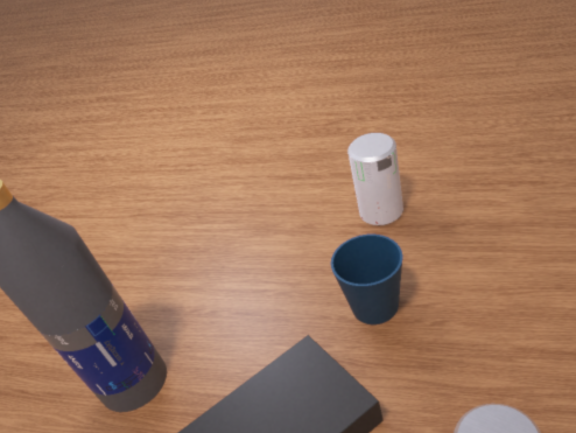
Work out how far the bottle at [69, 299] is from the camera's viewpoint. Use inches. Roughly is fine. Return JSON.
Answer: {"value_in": 22}
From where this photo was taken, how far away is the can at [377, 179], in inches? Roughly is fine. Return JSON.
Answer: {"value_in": 30}
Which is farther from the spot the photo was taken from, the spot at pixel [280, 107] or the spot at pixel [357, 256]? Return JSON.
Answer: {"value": "spot at pixel [280, 107]"}
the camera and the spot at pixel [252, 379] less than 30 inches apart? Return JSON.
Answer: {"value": true}
